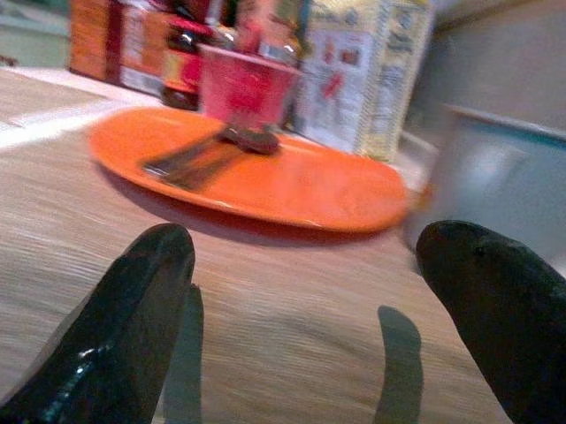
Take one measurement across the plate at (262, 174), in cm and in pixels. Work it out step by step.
Physical span ≈ 19.1 cm
Opposite edges: (91, 133), (405, 210)
Apparent span = √((405 - 91)² + (210 - 133)²) = 323 px
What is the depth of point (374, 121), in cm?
42.2
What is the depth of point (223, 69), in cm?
39.0
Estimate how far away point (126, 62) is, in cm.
50.1
